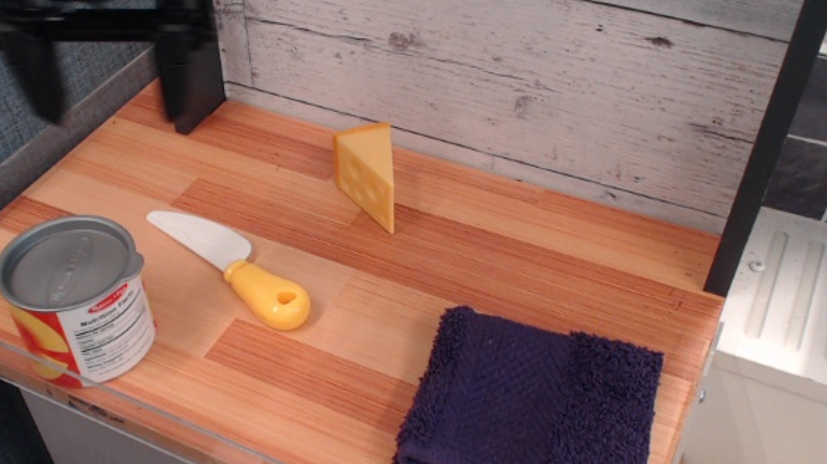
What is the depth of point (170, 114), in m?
0.403
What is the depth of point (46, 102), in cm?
39.3
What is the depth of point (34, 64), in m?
0.377
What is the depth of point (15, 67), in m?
0.378
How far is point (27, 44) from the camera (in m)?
0.370
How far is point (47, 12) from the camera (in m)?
0.378
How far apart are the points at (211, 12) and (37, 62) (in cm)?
7.6
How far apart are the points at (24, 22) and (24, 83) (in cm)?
2.6
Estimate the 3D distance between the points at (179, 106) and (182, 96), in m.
0.006
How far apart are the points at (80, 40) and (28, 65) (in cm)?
2.4
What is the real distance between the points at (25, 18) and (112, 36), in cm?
3.6
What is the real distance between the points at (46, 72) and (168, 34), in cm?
6.1
